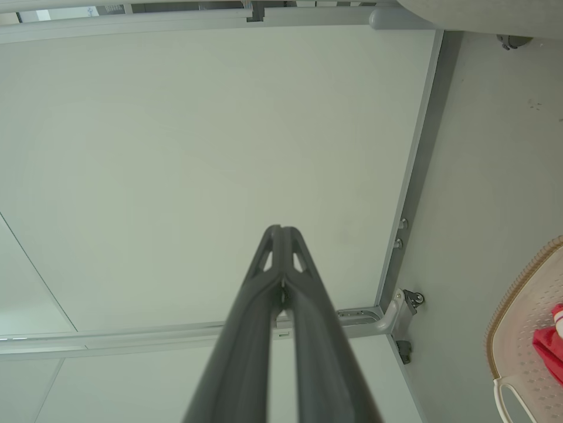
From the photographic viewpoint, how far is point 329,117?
73.5 centimetres

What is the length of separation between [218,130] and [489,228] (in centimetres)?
67.1

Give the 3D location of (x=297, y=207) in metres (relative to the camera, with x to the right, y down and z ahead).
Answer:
(0.048, -0.011, 0.869)

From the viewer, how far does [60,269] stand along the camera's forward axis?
35.80 inches

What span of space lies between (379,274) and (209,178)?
69.3 cm

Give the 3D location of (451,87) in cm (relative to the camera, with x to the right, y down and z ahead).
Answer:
(42.6, -31.0, 72.7)

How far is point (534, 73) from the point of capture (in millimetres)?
506

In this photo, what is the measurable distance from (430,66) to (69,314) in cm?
138.4

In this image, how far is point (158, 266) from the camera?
938 millimetres

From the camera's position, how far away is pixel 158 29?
59.6 centimetres

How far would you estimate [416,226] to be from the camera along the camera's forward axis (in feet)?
3.118

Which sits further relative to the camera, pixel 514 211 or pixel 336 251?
pixel 336 251

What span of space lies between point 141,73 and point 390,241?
0.869 meters

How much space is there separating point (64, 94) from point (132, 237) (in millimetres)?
419

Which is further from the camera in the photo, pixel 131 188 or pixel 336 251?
pixel 336 251

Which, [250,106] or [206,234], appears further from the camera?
[206,234]

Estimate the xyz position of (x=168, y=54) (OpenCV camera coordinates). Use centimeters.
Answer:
(-25.0, -34.6, 62.2)

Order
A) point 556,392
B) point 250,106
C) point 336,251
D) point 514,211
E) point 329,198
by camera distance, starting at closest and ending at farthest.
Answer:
1. point 556,392
2. point 514,211
3. point 250,106
4. point 329,198
5. point 336,251

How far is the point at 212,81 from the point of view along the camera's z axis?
66.2 cm

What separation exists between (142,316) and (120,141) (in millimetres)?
677

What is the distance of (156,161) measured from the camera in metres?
0.747

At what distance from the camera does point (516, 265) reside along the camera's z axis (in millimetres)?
583

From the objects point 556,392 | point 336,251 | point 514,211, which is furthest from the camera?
point 336,251
